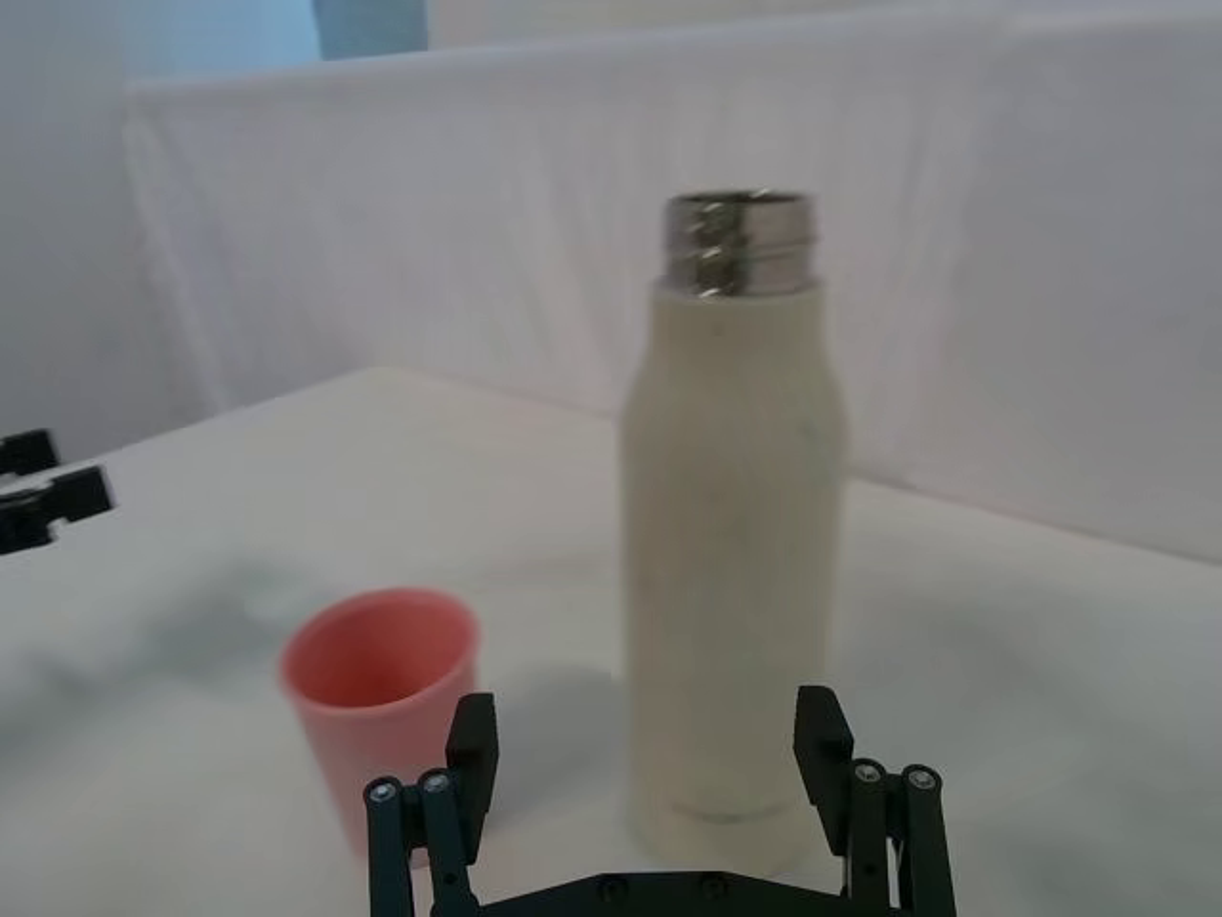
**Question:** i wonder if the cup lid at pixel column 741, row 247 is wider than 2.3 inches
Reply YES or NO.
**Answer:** NO

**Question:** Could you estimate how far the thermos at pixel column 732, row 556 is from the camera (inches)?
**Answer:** From the lens, the thermos at pixel column 732, row 556 is about 8.3 inches away.

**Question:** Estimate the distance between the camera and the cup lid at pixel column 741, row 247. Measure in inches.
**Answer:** The range from the camera to the cup lid at pixel column 741, row 247 is 7.3 inches.

